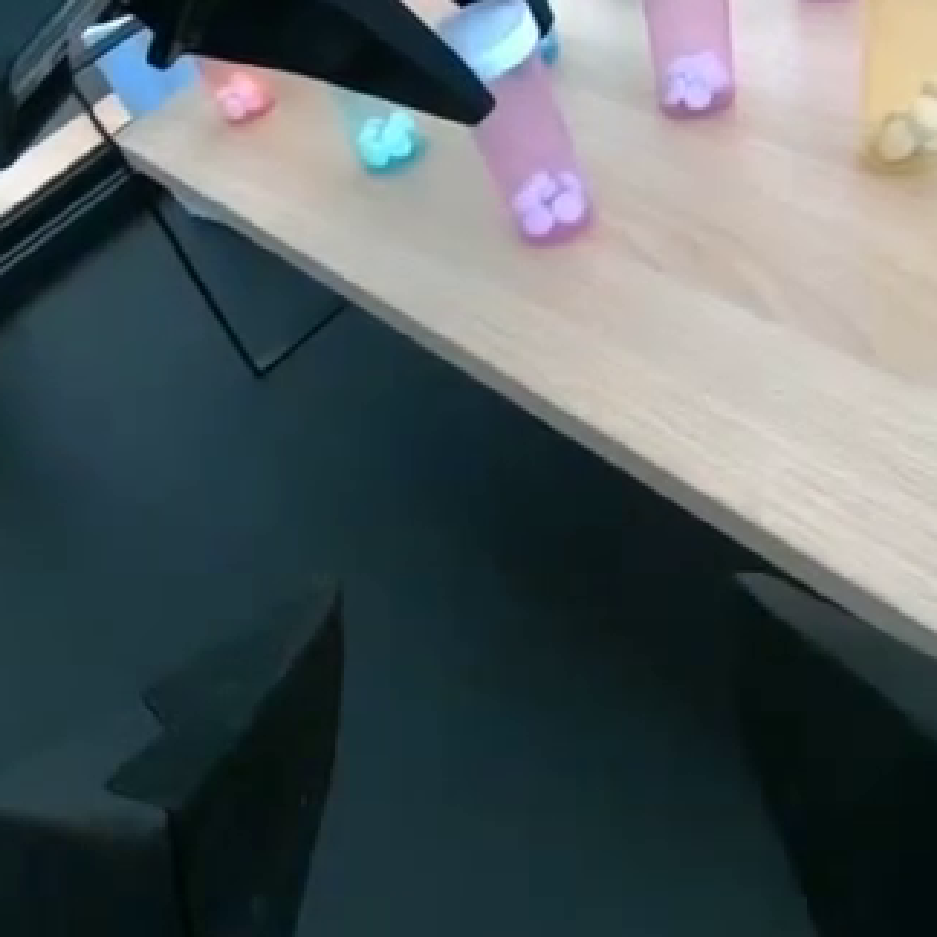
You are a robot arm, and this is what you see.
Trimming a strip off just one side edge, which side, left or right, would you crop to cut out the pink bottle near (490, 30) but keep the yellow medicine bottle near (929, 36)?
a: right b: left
b

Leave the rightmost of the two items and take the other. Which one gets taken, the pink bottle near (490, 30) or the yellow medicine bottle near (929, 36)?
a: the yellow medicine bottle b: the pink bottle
b

